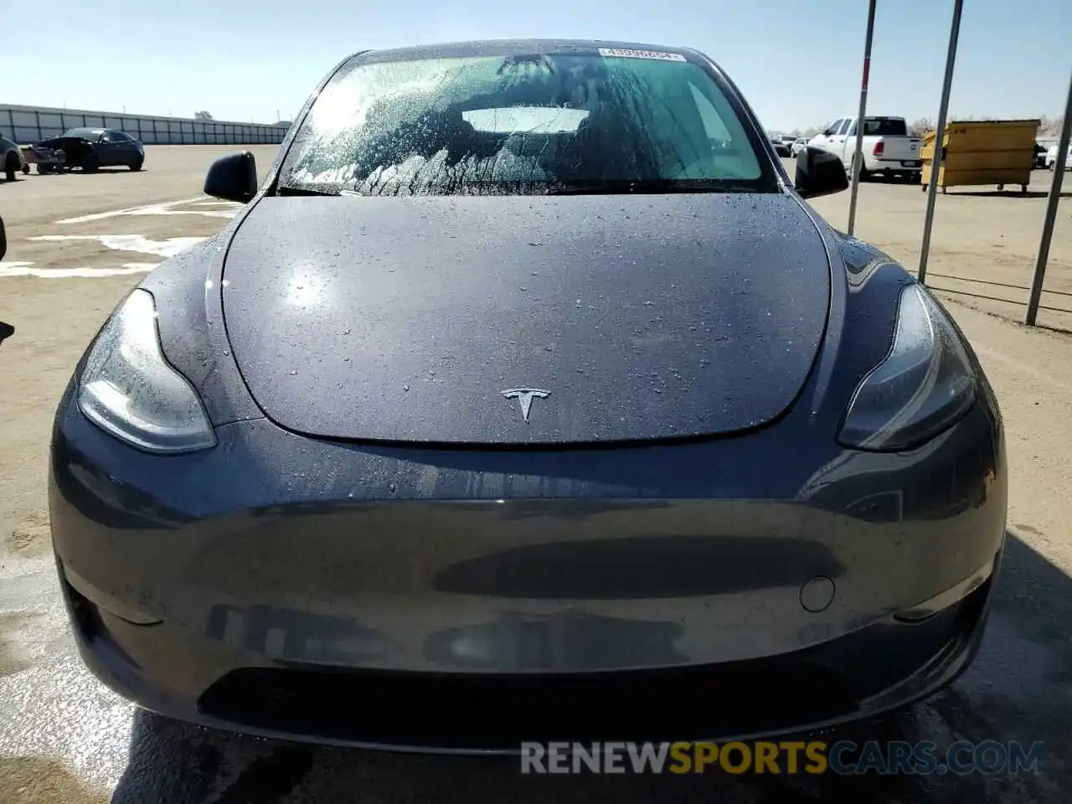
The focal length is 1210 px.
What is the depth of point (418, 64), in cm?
415.7
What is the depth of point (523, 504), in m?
2.32
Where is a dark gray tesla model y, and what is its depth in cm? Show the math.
Pixel: (527, 427)
Edges: (57, 433), (996, 420)
Apparent size = √((996 − 57)² + (433 − 420)²) = 939 px
True size ≈ 193.4 cm
Distance from the camera = focal length × true size / apparent size = 1210 × 193.4 / 939 = 249.2 cm
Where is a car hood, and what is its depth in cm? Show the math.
Pixel: (525, 313)
Edges: (225, 317), (826, 313)
Apparent size = √((826 − 225)² + (317 − 313)²) = 601 px
True size ≈ 138.4 cm
Distance from the camera = focal length × true size / apparent size = 1210 × 138.4 / 601 = 278.6 cm
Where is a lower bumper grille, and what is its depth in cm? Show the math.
Pixel: (527, 705)
Edges: (199, 705), (853, 700)
Apparent size = √((853 − 199)² + (705 − 700)²) = 654 px
True size ≈ 129.7 cm
Distance from the camera = focal length × true size / apparent size = 1210 × 129.7 / 654 = 240.0 cm
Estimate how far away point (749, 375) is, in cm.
259.2
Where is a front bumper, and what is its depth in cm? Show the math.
Pixel: (520, 584)
Edges: (64, 584), (990, 584)
Apparent size = 990 − 64 = 926 px
True size ≈ 181.3 cm
Distance from the camera = focal length × true size / apparent size = 1210 × 181.3 / 926 = 236.9 cm
